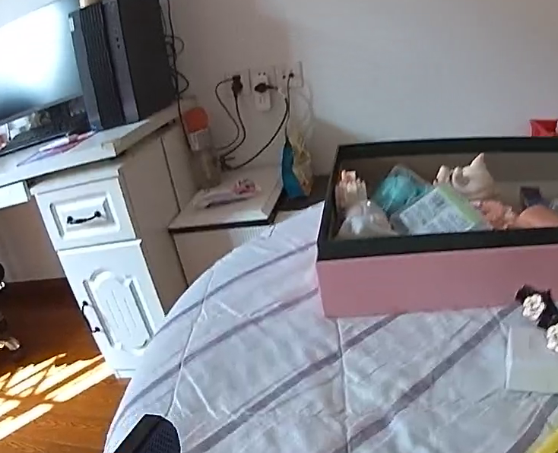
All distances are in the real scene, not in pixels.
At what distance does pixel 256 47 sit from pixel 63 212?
2.499ft

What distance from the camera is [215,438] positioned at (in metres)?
0.235

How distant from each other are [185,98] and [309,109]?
1.350ft

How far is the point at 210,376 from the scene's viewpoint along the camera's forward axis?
28.1 cm

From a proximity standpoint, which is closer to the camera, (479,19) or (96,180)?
(96,180)

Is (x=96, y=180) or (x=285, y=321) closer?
(x=285, y=321)

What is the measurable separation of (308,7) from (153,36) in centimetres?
47.2

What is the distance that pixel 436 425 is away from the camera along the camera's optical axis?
0.213 meters

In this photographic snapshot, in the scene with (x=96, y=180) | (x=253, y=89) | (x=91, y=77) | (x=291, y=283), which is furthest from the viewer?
(x=253, y=89)

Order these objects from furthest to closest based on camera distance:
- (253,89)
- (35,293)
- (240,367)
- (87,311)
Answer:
(35,293), (253,89), (87,311), (240,367)

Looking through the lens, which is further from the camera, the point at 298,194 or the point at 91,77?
the point at 298,194

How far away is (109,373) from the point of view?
142.7cm

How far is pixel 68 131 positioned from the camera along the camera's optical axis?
53.91 inches

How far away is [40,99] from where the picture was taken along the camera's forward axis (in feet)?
4.740

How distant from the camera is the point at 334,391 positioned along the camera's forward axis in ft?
0.827

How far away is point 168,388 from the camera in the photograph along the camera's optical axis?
27.8 cm

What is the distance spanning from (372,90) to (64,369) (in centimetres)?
140.1

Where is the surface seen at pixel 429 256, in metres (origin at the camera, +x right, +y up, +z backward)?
(0.096, -0.019, -0.291)

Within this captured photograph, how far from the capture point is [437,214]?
33.5 cm

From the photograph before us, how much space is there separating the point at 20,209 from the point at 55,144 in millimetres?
810

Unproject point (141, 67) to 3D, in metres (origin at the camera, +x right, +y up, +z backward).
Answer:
(-0.404, 0.456, -1.253)

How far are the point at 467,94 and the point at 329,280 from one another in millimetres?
1265

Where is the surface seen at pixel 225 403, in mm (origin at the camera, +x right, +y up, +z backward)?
(-34, -101, -258)
